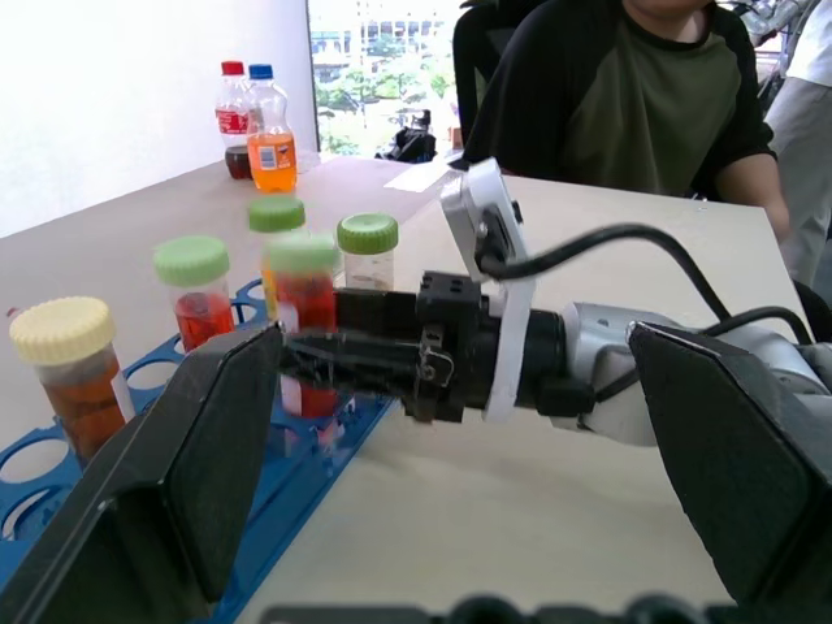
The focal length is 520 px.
> Does the green cap @ (189, 260) appear somewhere other than left of the photo's centre?
No.
> When adding a border on one side to centre the green cap @ (189, 260), which side is left without a border, right or left?
Right.
